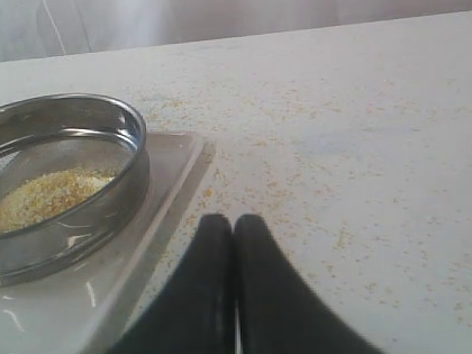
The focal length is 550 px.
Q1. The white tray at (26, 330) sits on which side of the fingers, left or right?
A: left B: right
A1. A

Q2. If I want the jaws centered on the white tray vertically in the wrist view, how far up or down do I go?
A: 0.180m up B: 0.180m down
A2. B

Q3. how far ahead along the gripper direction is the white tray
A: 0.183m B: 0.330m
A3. A

